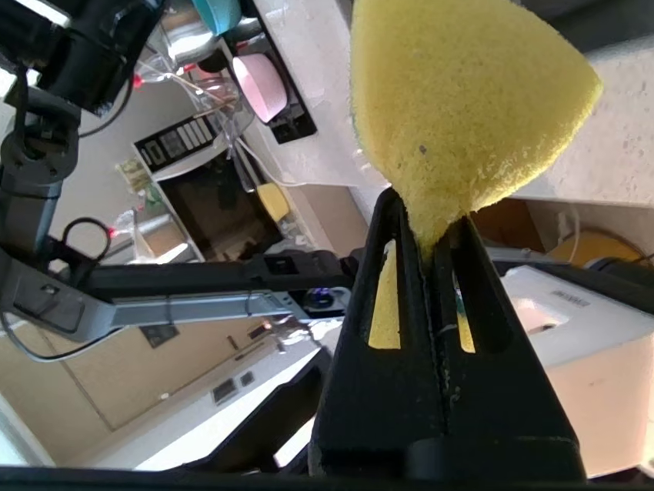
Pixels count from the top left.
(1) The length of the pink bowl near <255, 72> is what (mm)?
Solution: 113
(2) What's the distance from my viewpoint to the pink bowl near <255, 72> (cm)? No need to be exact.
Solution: 86
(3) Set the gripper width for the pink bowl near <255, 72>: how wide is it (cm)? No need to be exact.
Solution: 7
